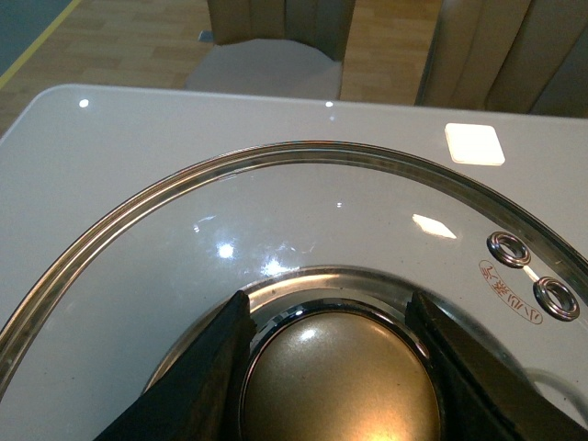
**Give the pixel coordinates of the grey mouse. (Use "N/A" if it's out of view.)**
N/A

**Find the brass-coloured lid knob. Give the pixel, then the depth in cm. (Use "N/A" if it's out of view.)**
column 342, row 396, 7.7 centimetres

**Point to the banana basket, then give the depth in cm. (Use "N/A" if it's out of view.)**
N/A

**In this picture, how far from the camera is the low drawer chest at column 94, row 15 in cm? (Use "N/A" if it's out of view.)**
N/A

